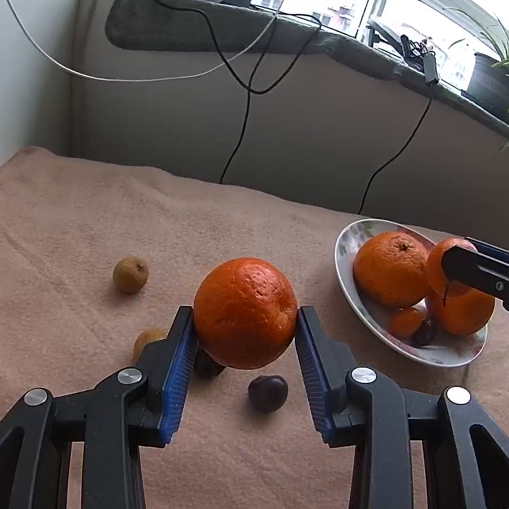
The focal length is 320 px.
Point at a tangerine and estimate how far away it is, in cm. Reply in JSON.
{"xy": [245, 303], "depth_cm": 10.0}
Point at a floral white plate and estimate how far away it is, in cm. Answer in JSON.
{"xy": [449, 350], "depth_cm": 22.2}
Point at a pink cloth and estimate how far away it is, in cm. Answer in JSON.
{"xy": [7, 305], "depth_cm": 17.6}
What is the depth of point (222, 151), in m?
0.469
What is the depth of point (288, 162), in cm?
48.5
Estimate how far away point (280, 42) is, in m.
0.376
